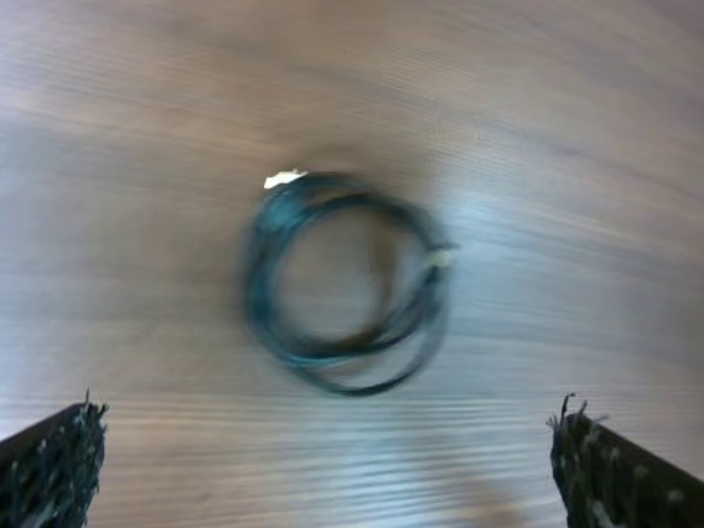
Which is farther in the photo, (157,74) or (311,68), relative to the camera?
(311,68)

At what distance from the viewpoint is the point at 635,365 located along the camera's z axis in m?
0.419

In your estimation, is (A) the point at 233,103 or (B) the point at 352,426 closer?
(A) the point at 233,103

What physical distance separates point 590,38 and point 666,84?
3.36 inches

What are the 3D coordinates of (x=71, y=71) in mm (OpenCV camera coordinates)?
(-116, -80, 191)

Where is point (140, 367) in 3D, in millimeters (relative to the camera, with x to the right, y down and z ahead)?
(-107, 52, 235)

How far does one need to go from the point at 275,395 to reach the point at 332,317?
5.6 cm

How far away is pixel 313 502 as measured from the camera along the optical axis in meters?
0.305

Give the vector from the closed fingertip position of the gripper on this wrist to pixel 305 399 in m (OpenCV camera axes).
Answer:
(-0.023, 0.047, 0.187)

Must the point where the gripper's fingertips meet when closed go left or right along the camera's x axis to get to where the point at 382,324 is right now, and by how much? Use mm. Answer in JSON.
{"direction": "right", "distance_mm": 22}

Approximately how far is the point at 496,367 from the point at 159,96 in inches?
10.90

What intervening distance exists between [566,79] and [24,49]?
293 mm

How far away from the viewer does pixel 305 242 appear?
25.6 centimetres

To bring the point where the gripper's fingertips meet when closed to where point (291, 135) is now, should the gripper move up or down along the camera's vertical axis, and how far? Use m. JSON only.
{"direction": "up", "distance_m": 0.098}

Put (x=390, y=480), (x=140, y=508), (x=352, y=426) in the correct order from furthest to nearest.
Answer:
1. (x=390, y=480)
2. (x=352, y=426)
3. (x=140, y=508)

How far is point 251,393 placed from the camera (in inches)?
10.45

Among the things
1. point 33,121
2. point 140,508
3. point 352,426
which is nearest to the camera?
point 33,121

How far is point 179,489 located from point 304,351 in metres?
0.104

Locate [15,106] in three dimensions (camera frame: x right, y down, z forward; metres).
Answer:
(-0.136, -0.064, 0.186)

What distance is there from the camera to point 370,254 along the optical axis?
0.275 meters

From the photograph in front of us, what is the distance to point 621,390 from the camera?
1.376ft

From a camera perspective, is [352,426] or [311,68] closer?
[311,68]

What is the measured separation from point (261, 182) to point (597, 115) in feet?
0.767

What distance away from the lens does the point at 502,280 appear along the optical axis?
0.325 m

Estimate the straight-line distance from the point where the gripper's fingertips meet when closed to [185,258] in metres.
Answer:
0.160

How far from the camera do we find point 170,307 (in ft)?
0.765

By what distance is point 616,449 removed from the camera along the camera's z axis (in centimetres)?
7.8
